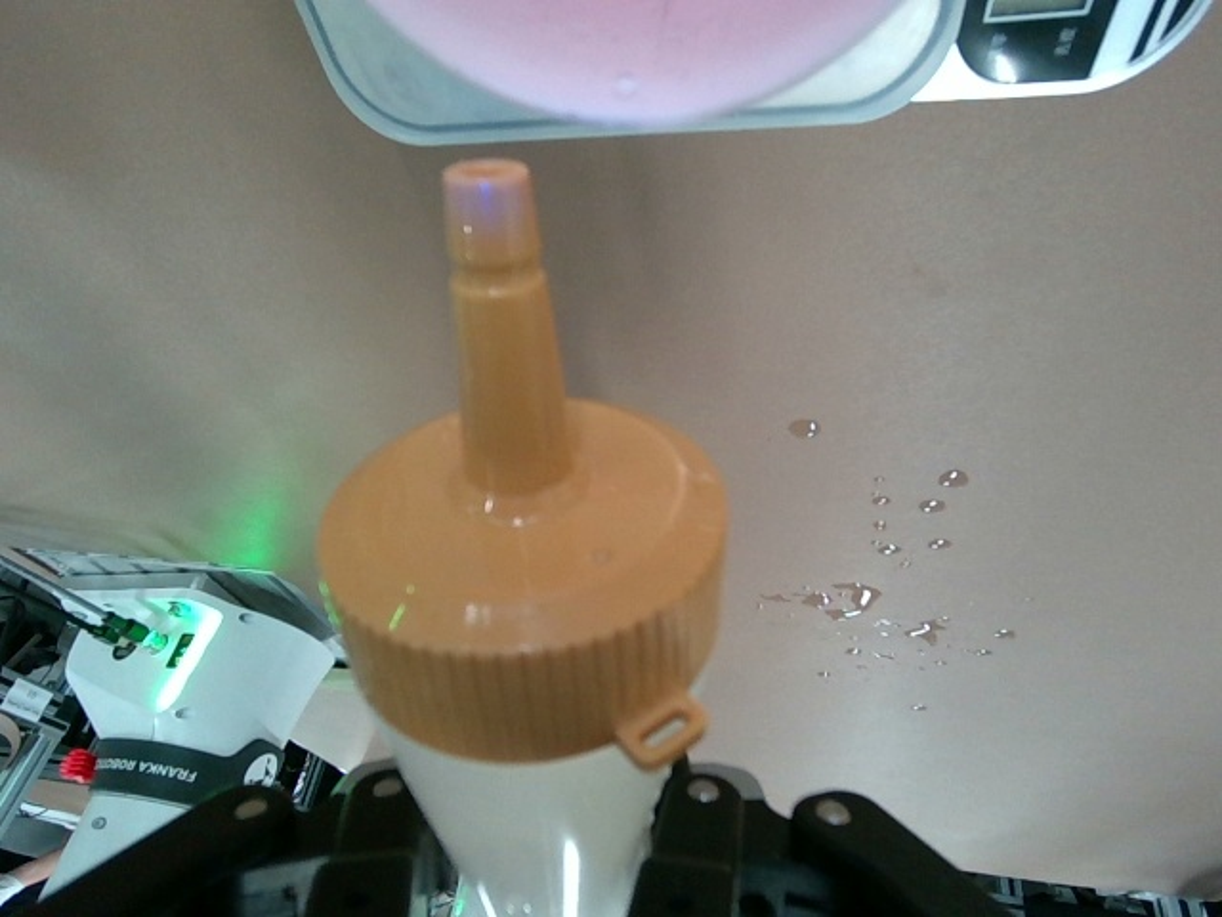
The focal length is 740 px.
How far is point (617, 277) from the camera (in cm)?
26.7
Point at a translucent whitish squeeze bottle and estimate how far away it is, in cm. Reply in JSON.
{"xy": [520, 558], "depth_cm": 7.6}
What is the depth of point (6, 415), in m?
0.41
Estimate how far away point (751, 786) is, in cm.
11.6
